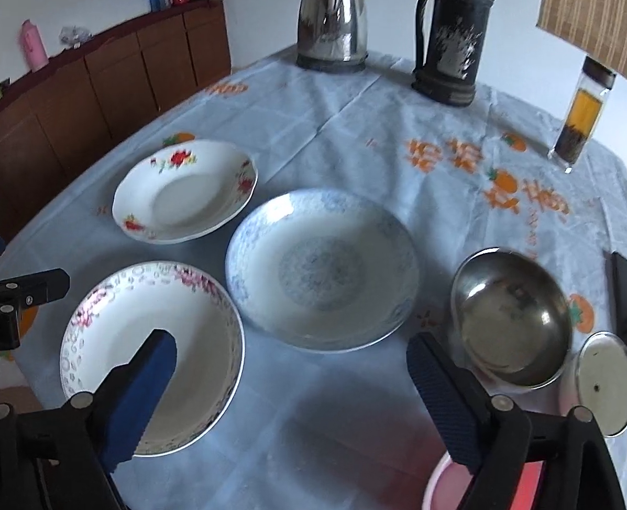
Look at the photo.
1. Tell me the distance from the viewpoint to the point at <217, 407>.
around 0.212 meters
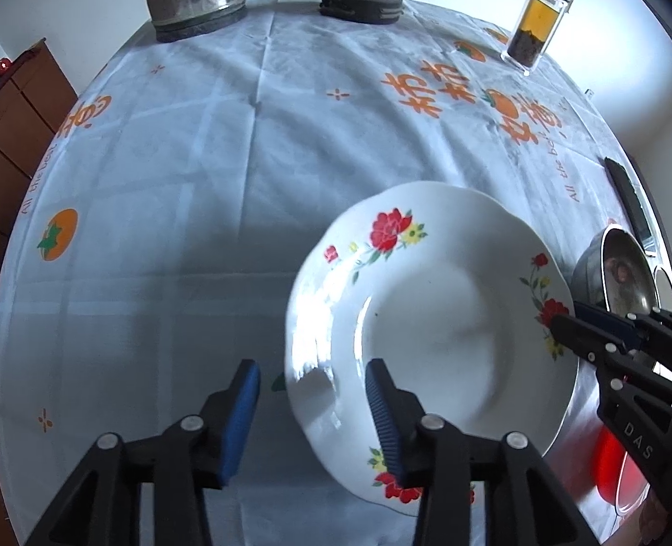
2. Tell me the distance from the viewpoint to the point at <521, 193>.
around 0.227 meters
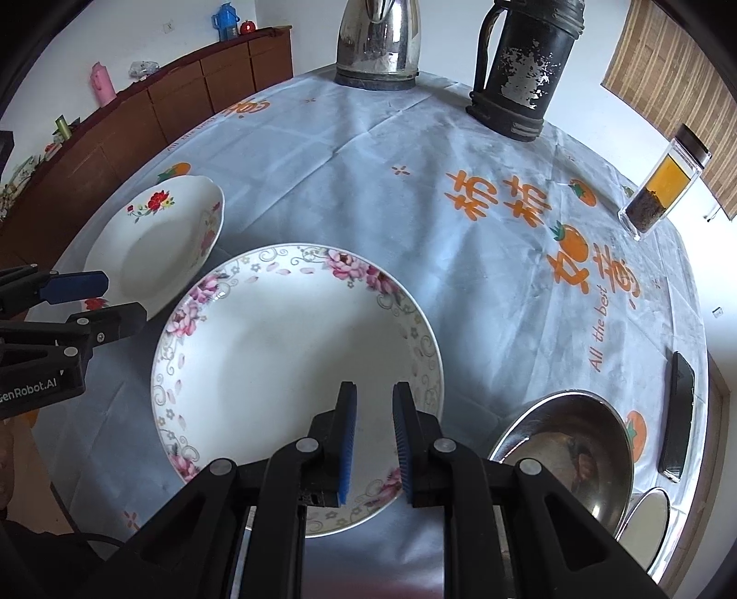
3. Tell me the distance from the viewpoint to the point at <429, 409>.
around 0.140 meters
